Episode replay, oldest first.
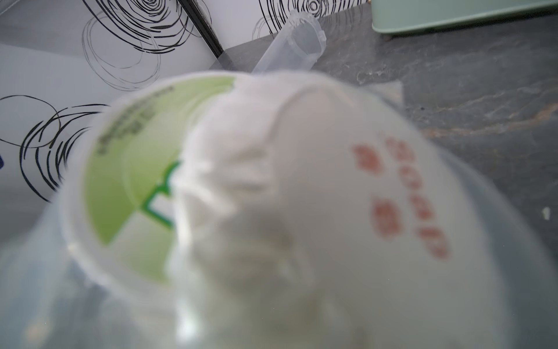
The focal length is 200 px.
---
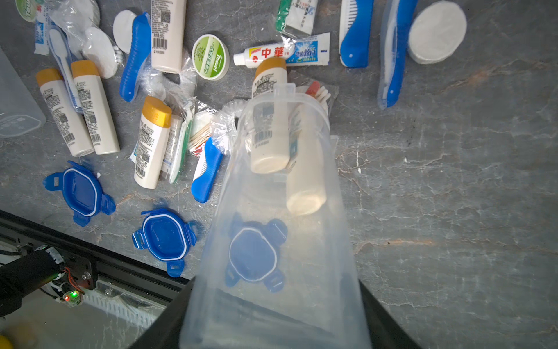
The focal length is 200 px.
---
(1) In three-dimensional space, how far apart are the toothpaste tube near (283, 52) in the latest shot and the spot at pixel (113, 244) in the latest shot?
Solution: 41.9 centimetres
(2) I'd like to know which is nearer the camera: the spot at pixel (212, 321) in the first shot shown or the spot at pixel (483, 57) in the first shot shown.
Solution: the spot at pixel (212, 321) in the first shot shown
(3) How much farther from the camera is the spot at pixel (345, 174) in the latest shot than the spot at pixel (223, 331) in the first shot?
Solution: 16.4 centimetres
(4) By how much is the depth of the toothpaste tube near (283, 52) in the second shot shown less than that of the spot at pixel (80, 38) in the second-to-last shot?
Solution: 31.1 centimetres
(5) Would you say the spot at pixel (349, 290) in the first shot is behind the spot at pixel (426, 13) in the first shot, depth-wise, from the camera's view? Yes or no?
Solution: no
